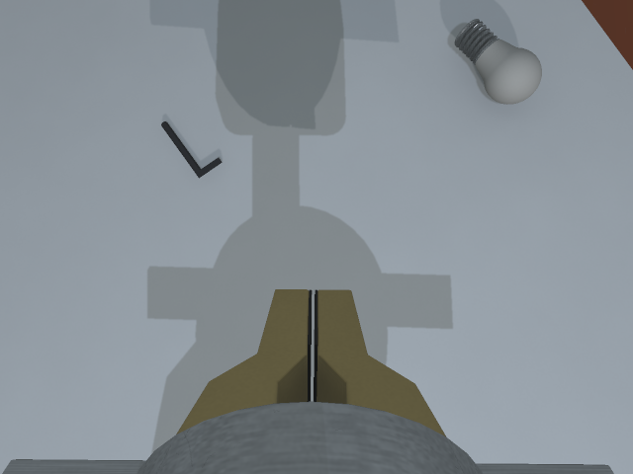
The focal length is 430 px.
Lateral shift needed to align the end effector with the bulb, in millimeters? Digits only. Count right as positive.
=> 76
how much do we shift the wrist sideways to center the fingers on the hex key
Answer in millimeters. Digits only. Use signs: + is right.
=> -56
How far ahead of your fingertips is the bulb, counting only the way the gripper faces, in millimeters? Digits only.
=> 94
For this image, determine the depth of pixel x=613, y=88. Answer in millimeters. Digits only.
=> 193
Gripper-to-pixel x=595, y=159 alignment offset, please. Answer in millimeters. Digits only. Use signs: + is right and up.
=> (120, 18)
